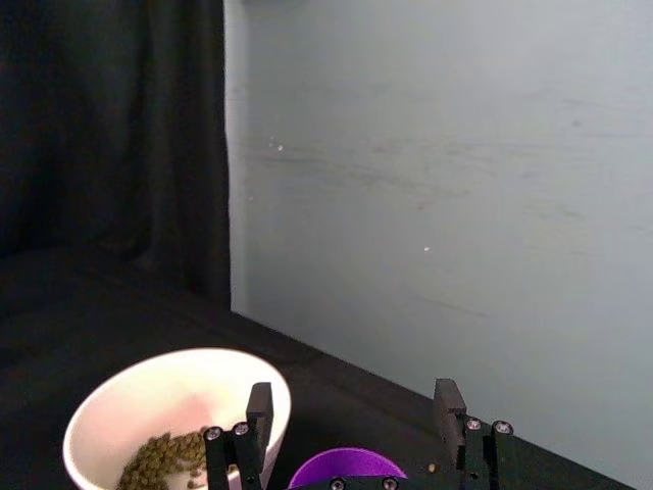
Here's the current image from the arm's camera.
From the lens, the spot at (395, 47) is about 61.9 centimetres away.
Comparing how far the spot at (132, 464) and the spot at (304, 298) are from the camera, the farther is the spot at (304, 298).
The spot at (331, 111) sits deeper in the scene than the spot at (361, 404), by 33.7 centimetres.
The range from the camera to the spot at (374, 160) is 68.6 centimetres.
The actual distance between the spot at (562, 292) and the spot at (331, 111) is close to 47.0 centimetres.
